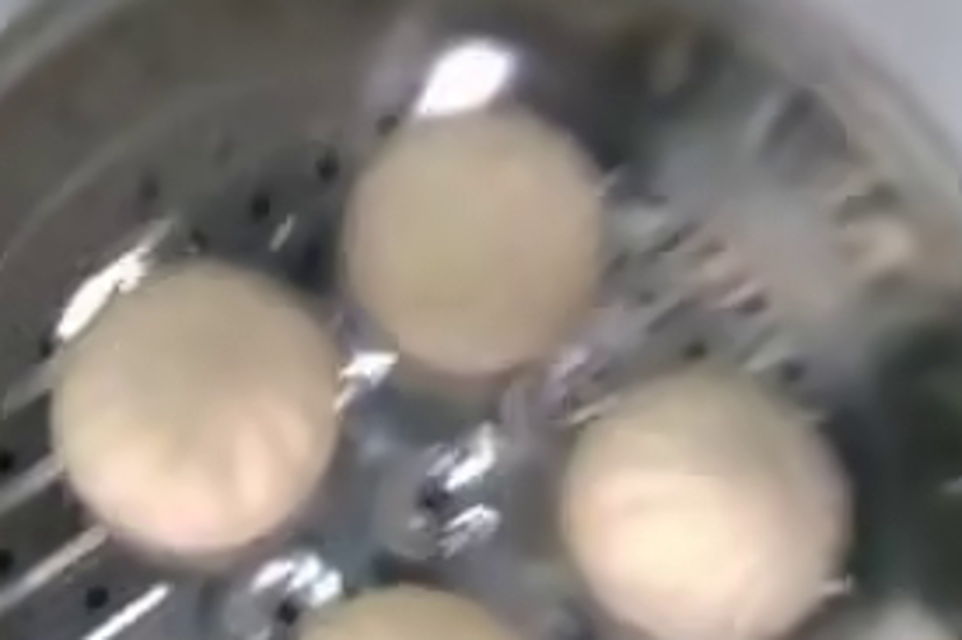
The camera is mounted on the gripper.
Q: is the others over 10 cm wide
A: nope
